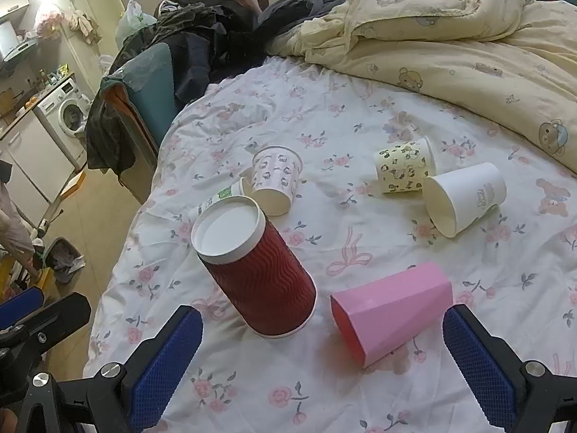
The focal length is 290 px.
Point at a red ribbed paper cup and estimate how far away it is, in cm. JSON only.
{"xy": [245, 254], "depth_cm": 19.9}
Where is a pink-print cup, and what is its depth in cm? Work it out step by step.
Pixel: (277, 166)
Endpoints: (252, 174), (297, 186)
Size in pixels = sqrt((297 - 252)^2 + (186 - 174)^2) = 47 px
True size ≈ 5.9 cm
Depth = focal length * true size / size in pixels = 290 * 5.9 / 47 = 36.4 cm
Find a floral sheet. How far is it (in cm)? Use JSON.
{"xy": [271, 431], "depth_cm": 20.6}
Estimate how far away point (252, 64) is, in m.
0.849
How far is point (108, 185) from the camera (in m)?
1.605
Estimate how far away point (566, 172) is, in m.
0.301
